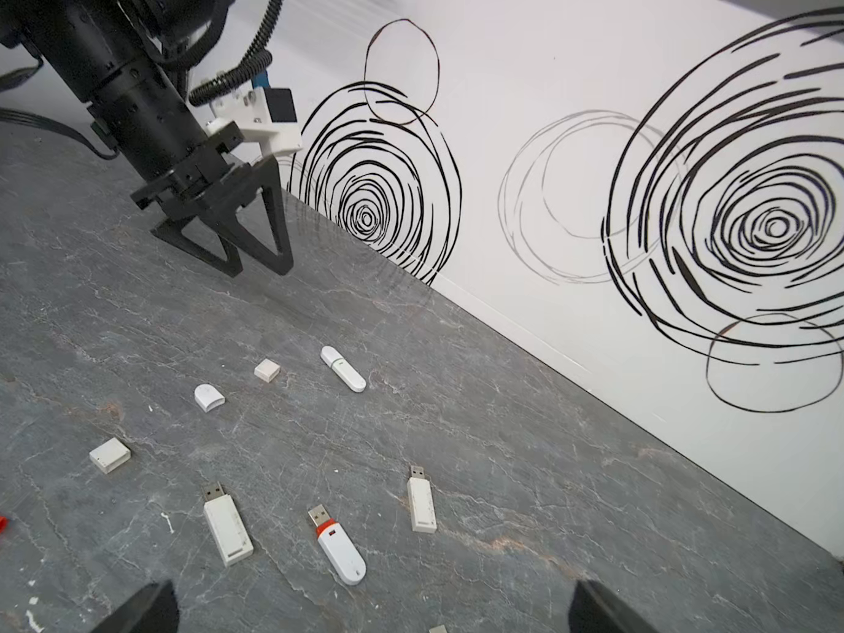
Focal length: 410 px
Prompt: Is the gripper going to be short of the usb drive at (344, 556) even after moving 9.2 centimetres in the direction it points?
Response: Yes

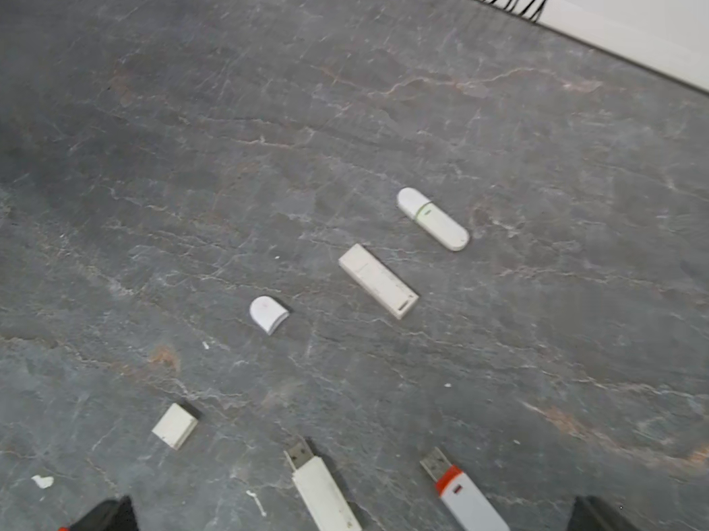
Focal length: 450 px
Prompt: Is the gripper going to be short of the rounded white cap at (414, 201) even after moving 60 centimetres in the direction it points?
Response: No

